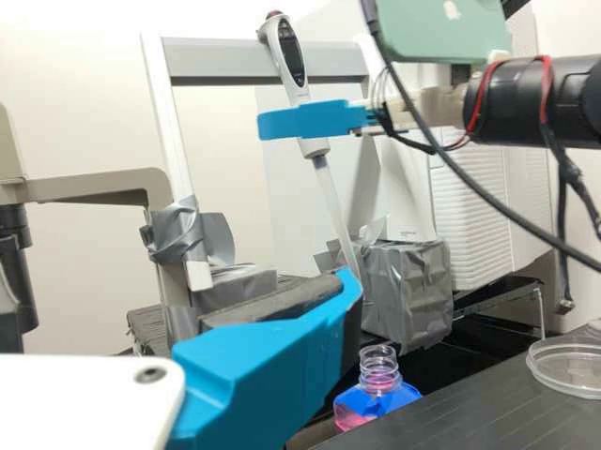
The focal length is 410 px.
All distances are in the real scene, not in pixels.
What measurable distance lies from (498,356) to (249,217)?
2.430ft

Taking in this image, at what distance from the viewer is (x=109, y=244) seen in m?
1.063

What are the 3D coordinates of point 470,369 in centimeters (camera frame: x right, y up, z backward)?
(31.5, -26.9, -76.6)

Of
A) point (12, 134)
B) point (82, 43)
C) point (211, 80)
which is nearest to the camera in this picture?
point (12, 134)

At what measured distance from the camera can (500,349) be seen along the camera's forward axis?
2.487 feet

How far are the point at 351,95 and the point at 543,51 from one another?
0.378 metres

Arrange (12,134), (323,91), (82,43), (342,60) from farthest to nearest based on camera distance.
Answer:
(82,43), (323,91), (342,60), (12,134)

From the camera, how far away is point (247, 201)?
1.220m

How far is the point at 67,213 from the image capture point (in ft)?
3.363

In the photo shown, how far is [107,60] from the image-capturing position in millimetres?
1077

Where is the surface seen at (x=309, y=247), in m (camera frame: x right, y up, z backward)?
(0.015, -0.039, -0.717)

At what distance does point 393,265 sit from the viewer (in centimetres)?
48.2

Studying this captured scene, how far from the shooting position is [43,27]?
1.019m

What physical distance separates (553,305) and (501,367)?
0.441m

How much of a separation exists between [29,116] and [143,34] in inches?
29.47

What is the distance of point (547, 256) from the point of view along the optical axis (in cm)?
75.2

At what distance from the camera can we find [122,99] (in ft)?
3.573

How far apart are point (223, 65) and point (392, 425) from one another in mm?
402

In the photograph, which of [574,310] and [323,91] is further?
[574,310]

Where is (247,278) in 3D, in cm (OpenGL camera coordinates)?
(-5.5, -5.6, -42.1)

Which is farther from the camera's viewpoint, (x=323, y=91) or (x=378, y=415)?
(x=323, y=91)

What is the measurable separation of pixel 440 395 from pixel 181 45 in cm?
43.8

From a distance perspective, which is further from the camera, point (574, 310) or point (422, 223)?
point (574, 310)
